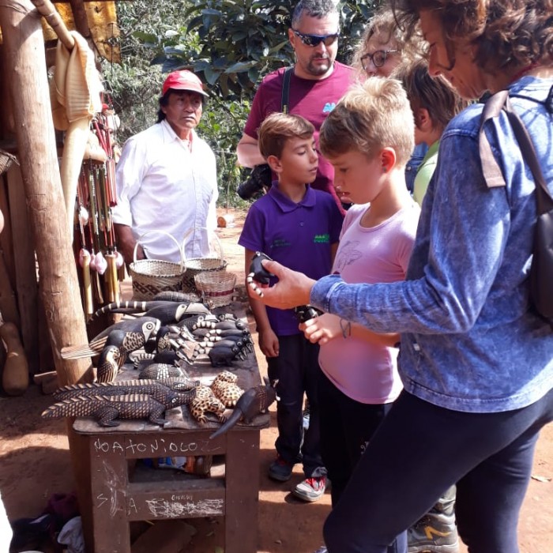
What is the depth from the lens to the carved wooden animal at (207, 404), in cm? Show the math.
Edge pixels: (204, 384), (204, 423)
Real size across the line of sight ~ 14.7 cm
Size in the image = 423 - 384 = 39 px
Focal length ~ 560 px
Distance from the camera = focal length * real size / size in the image = 560 * 14.7 / 39 = 211.1 cm
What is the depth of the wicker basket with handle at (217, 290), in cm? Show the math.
Edge pixels: (193, 277), (236, 277)
Real size across the line of sight ~ 25.1 cm
Size in the image = 236 - 193 = 43 px
Distance from the camera = focal length * real size / size in the image = 560 * 25.1 / 43 = 326.9 cm
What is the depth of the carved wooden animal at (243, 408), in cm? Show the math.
Edge pixels: (210, 436), (276, 396)
Real size across the line of sight ~ 29.7 cm
Size in the image = sqrt((276 - 210)**2 + (436 - 396)**2) = 77 px
Distance from the camera = focal length * real size / size in the image = 560 * 29.7 / 77 = 216.0 cm
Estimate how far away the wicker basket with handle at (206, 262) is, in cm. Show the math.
Edge pixels: (195, 227), (198, 294)
Real size across the line of sight ~ 41.8 cm
Size in the image = sqrt((198 - 195)**2 + (294 - 227)**2) = 67 px
Distance from the camera = focal length * real size / size in the image = 560 * 41.8 / 67 = 349.4 cm
